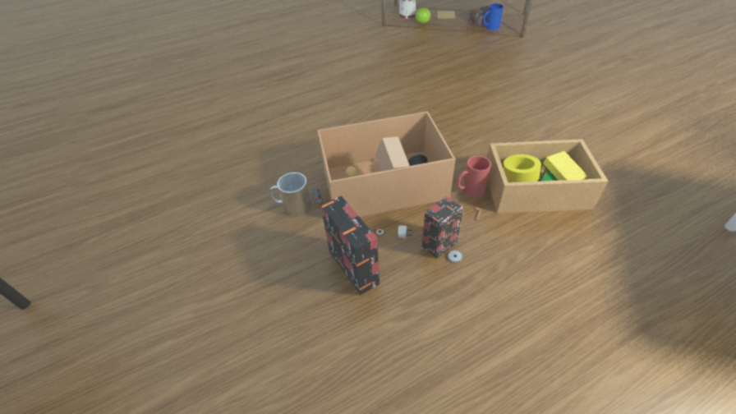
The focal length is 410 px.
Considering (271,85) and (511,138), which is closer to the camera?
(511,138)

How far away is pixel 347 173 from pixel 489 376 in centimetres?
76.7

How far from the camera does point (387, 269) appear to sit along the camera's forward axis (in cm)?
116.1

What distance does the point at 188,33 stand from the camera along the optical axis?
2322mm

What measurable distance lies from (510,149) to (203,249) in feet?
3.360

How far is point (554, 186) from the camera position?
120.4 centimetres

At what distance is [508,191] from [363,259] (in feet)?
1.680

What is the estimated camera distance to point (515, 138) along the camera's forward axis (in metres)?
1.538

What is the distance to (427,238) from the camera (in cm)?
115.9

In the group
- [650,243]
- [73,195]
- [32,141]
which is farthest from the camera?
[32,141]

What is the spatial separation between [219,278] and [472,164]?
85.3 cm

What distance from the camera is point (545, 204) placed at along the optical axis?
49.63 inches

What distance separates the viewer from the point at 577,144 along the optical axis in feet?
4.361

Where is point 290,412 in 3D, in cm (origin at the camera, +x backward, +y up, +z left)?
(-91.0, -45.9, 17.3)

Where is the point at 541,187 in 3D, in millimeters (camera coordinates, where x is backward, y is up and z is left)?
(-1206, 57, -514)

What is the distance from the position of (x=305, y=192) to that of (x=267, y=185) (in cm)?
22.4

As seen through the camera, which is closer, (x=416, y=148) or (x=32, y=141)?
(x=416, y=148)

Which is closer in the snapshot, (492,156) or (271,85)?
(492,156)

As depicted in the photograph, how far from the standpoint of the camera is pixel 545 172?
1.296 metres

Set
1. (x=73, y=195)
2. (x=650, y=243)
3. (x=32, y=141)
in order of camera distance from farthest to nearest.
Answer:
(x=32, y=141)
(x=73, y=195)
(x=650, y=243)

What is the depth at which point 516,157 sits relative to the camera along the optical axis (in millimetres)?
1330

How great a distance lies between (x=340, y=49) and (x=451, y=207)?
1334mm

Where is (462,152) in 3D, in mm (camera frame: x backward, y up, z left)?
(-1496, 200, -345)
